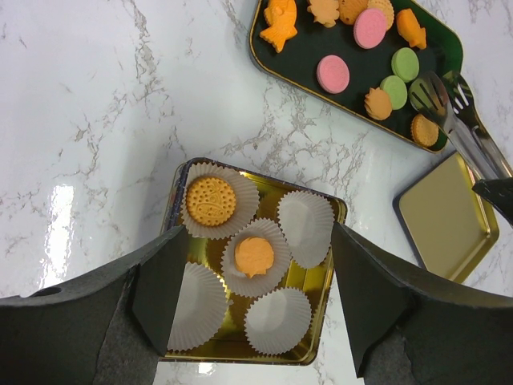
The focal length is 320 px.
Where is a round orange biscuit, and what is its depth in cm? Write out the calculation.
Pixel: (211, 200)
Edges: (211, 176), (211, 225)
Apparent size = 225 - 176 = 49 px
Actual size ≈ 4.7 cm
Distance = focal length * actual size / apparent size = 320 * 4.7 / 49 = 30.7 cm
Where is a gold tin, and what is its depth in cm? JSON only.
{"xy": [450, 224], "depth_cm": 47.6}
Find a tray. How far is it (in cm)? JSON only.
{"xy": [294, 64], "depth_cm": 35.7}
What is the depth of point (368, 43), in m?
0.387
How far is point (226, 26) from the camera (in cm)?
32.7
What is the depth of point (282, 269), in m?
0.315
